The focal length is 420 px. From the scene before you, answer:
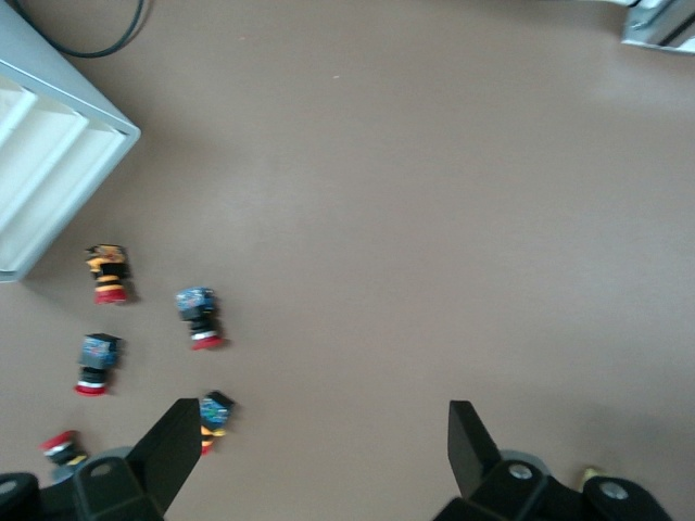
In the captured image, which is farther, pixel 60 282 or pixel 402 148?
pixel 60 282

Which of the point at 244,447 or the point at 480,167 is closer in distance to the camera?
the point at 480,167

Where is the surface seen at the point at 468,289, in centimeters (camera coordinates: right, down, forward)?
(14.2, 2.9, 50.7)

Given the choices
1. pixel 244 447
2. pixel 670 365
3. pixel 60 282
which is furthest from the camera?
pixel 60 282

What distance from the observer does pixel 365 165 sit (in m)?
0.53

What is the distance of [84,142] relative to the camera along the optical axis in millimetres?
516

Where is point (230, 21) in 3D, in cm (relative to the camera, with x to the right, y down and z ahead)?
(-15.9, -32.2, 55.1)

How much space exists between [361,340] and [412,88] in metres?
0.32

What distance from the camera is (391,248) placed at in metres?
0.52

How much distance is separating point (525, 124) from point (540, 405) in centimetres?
33.5

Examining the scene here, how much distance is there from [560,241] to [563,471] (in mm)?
272

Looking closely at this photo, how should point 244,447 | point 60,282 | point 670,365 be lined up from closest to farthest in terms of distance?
1. point 670,365
2. point 244,447
3. point 60,282

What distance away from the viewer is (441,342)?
1.681 feet

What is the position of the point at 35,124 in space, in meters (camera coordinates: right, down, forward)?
(-0.341, -0.153, 0.451)

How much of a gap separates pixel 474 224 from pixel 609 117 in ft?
0.64

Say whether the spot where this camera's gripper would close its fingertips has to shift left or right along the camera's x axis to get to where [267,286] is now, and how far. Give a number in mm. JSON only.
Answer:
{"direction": "left", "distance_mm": 97}

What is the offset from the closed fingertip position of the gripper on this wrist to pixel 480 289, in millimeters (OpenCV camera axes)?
(166, -33, 341)

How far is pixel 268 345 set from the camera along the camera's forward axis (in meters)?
0.54

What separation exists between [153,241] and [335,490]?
0.40m

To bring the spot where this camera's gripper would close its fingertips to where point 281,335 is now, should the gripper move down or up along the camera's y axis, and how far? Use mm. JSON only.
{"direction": "down", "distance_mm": 29}

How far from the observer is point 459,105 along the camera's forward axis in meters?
0.51

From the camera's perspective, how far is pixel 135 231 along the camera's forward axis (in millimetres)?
572

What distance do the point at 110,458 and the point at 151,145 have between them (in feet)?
1.79

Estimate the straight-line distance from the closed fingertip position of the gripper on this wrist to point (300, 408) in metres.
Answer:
0.40

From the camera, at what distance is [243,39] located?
0.55 meters

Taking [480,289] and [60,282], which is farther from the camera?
[60,282]

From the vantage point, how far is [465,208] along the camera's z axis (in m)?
0.51
